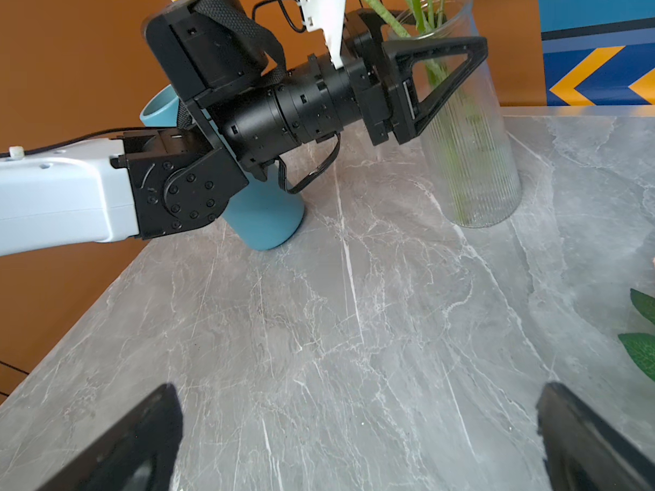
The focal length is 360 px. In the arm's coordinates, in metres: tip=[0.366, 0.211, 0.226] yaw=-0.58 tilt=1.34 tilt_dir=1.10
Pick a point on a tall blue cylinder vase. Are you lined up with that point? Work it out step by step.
Tall blue cylinder vase: at (261, 214)
Going straight down, the gripper lands: below the picture
Gap right in the picture ≈ -0.196 m
Gap up in the picture ≈ 0.289 m
Picture right, in the arm's axes = (cos(yaw), sin(yaw)) = (cos(-0.58), sin(-0.58)) = (0.836, -0.548)
Picture up, in the arm's axes = (-sin(yaw), cos(yaw)) = (0.548, 0.836)
Move = gap right × picture right + gap up × picture up = -0.196 × (0.836, -0.548) + 0.289 × (0.548, 0.836) = (-0.005, 0.349) m
Goal = tip + move = (0.366, 0.211) + (-0.005, 0.349) = (0.361, 0.560) m
Distance to move = √((-0.005)² + 0.349²) = 0.349 m
Lined up (within 0.02 m)? 0.349 ≥ 0.02, so no
